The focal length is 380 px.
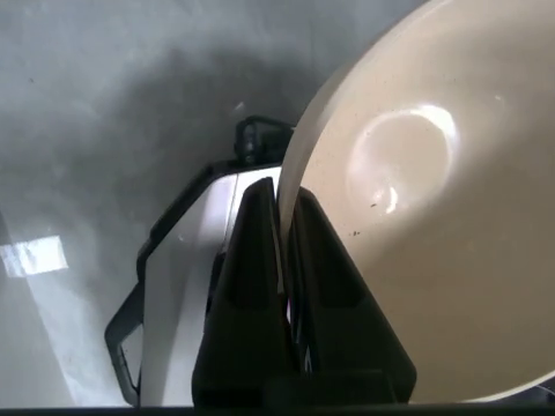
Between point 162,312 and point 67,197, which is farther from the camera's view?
point 67,197

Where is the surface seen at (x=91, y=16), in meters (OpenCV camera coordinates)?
(-0.278, -0.287, 0.545)

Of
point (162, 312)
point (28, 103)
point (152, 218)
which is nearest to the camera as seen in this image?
point (162, 312)

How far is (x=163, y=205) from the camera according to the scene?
674 millimetres

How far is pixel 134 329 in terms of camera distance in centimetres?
51.0

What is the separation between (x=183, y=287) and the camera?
1.555 feet

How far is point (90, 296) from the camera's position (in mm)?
713

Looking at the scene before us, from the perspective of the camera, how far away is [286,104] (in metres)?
0.65

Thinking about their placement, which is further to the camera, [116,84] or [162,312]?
[116,84]

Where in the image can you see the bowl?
[460, 198]

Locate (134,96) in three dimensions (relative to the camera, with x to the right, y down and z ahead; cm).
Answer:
(-23.3, -18.1, 59.8)

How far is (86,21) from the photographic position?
21.50 inches

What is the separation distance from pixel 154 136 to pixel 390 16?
1.443 ft

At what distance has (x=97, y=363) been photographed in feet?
2.54

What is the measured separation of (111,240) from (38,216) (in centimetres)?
13.0

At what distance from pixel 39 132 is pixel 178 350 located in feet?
1.37

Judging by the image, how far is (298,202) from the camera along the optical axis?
10.4cm

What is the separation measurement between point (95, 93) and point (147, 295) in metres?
0.34
